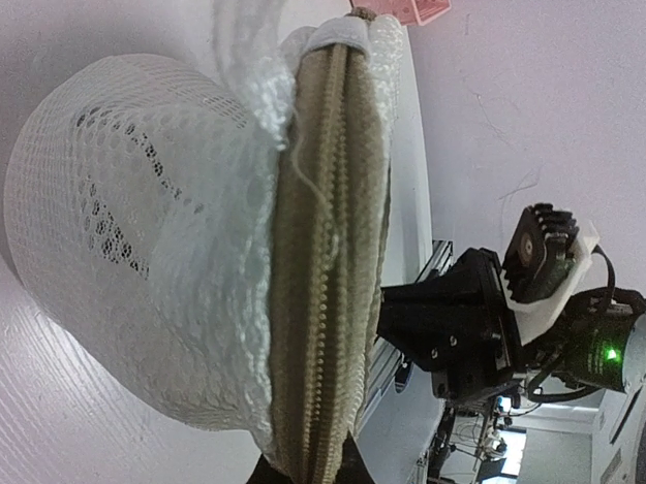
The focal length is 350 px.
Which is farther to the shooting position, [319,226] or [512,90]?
[512,90]

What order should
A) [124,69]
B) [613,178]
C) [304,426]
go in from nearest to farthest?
[304,426]
[124,69]
[613,178]

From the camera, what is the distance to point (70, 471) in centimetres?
13.7

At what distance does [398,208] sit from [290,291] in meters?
0.48

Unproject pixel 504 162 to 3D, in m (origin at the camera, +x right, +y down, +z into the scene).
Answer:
(0.351, -0.151, 0.608)

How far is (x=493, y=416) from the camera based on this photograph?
8.290 ft

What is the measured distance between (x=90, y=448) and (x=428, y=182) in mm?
699

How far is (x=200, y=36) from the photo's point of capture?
204 mm

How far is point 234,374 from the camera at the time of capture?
68mm

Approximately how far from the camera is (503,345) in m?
0.19

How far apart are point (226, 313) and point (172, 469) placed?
0.22 m

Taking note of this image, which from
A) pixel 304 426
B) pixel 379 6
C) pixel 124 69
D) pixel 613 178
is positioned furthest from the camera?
pixel 613 178

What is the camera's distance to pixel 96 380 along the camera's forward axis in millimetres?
160

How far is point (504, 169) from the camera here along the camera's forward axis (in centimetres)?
61.4

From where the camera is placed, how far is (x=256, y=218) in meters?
0.07

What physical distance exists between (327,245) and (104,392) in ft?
0.60

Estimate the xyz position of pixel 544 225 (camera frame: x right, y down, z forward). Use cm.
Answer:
(10.8, -0.8, 14.9)

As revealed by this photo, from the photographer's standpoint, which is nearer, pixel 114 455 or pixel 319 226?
pixel 319 226

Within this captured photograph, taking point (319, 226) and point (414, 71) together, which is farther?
point (414, 71)

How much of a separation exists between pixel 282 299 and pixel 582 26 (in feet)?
2.34

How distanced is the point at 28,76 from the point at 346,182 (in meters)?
0.17

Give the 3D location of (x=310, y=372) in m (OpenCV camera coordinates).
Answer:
(-0.002, 0.024, 0.063)

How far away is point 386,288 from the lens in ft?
0.69
